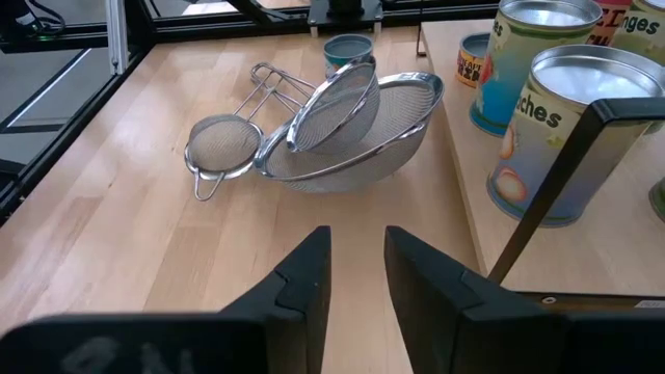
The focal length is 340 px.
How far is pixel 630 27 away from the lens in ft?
0.842

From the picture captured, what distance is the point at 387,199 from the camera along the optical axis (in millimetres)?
319

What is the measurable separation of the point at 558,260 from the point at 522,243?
7.8 cm

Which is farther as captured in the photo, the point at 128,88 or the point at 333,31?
the point at 333,31

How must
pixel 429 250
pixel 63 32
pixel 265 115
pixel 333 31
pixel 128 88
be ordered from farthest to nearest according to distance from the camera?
pixel 63 32 > pixel 333 31 > pixel 128 88 > pixel 265 115 > pixel 429 250

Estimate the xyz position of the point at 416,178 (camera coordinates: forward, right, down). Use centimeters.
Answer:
(33.4, 8.1, -1.0)

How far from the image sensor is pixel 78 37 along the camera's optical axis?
0.604 meters

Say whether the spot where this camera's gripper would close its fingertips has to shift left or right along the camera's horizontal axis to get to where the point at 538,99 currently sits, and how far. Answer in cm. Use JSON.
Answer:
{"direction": "right", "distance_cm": 10.2}

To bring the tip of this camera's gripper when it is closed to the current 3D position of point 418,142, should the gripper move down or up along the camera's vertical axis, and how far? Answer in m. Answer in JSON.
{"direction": "up", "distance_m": 0.053}

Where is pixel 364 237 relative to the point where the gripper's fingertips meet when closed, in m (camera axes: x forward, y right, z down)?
(0.184, 0.016, 0.024)

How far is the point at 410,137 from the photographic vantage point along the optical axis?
238mm

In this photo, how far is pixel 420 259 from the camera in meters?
0.081

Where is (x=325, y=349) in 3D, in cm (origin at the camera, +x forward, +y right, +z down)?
(23.3, -0.5, 11.2)

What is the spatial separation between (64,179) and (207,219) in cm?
19.6

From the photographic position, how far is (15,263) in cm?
30.4

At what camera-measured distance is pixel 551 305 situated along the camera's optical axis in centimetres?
21.1

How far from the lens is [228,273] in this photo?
0.279m

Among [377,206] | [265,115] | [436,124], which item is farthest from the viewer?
[265,115]

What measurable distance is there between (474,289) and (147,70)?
0.616m

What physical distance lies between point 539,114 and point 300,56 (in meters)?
0.411

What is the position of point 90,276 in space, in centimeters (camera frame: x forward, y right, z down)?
(28.8, -20.9, 7.6)

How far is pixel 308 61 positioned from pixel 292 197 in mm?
272

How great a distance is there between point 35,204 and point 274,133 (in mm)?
264

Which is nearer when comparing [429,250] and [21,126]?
[429,250]

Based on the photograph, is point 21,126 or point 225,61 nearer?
point 225,61

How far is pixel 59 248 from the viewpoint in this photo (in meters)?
0.311

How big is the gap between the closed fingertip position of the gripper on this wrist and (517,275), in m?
0.153
